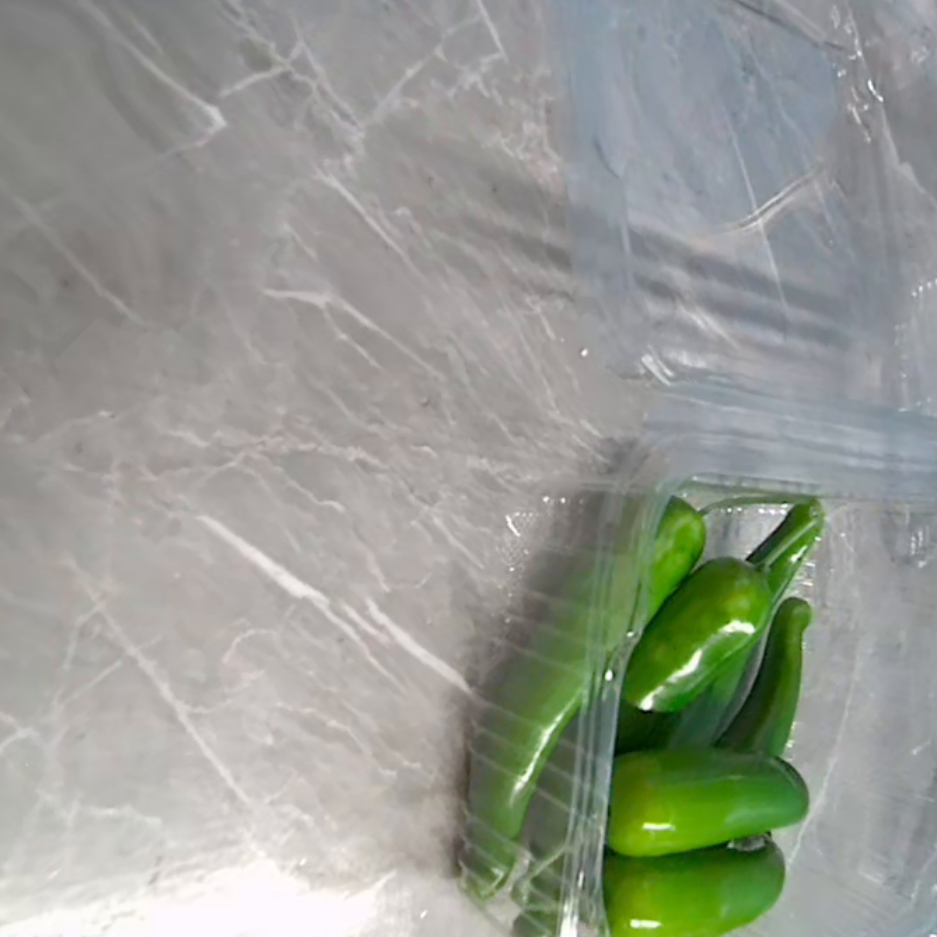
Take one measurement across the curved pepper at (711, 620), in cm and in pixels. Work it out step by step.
True span ≈ 4.4 cm
Edge pixels: (634, 707), (757, 569)
Span in pixels = √((757 − 634)² + (707 − 569)²) = 185 px
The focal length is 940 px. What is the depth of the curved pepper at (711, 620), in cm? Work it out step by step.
Distance from the camera = focal length × true span / span in pixels = 940 × 4.4 / 185 = 22.4 cm
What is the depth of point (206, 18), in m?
0.161
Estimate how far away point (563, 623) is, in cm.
23.0
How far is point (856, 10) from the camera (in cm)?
28.8
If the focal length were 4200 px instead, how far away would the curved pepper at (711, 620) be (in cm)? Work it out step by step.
Distance from the camera = focal length × true span / span in pixels = 4200 × 4.4 / 185 = 99.9 cm
